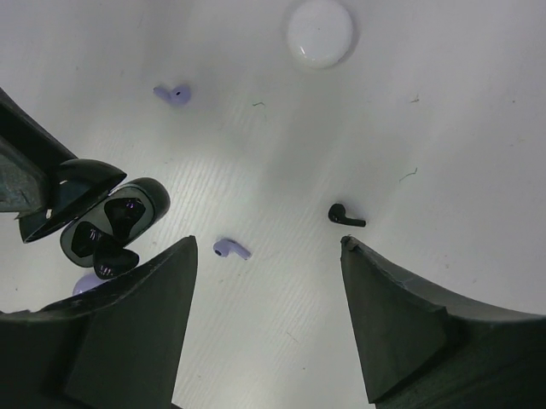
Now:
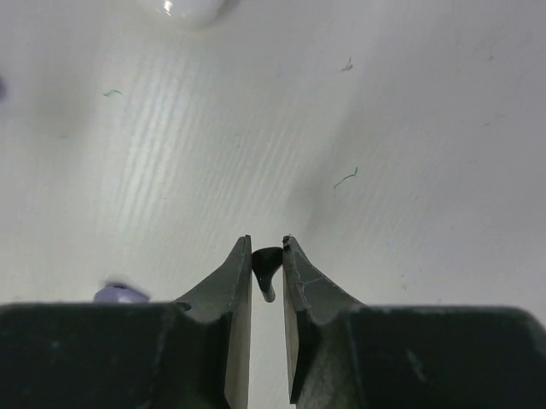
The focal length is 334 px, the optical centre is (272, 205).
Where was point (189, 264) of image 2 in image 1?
[286, 230]
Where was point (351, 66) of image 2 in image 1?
[417, 99]
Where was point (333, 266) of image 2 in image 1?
[392, 242]
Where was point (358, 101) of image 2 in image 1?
[421, 122]
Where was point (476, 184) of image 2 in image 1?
[504, 188]
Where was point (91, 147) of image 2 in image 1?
[236, 138]
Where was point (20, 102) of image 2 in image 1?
[198, 105]
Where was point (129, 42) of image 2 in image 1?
[276, 74]
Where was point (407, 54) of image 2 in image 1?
[456, 94]
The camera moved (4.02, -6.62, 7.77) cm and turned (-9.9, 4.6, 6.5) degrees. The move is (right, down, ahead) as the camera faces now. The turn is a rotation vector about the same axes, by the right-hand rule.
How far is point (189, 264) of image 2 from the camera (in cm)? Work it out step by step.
Match in image 1: (286, 230)
Lens distortion: small
With the camera's turn undone = (286, 230) rotated by (9.9, -4.6, -6.5) degrees = (259, 172)
Disparity in y = 172 − 264 = -92 px
Pixels from centre = 172 − 205 = -33 px
Depth = (focal length × move down − pixels from centre × move ahead) / disparity = (334 × (-6.62) − (-33) × 7.77) / (-92) = (-2211.08 − (-256.41)) / (-92) = -1954.67 / (-92) = 21.2 cm
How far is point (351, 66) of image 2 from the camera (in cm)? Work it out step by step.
Match in image 1: (417, 99)
Lens distortion: small
With the camera's turn undone = (417, 99) rotated by (9.9, -4.6, -6.5) degrees = (379, 20)
Disparity in y = 20 − 66 = -46 px
Pixels from centre = 20 − 205 = -185 px
Depth = (focal length × move down − pixels from centre × move ahead) / disparity = (334 × (-6.62) − (-185) × 7.77) / (-46) = (-2211.08 − (-1437.45)) / (-46) = -773.63 / (-46) = 16.8 cm
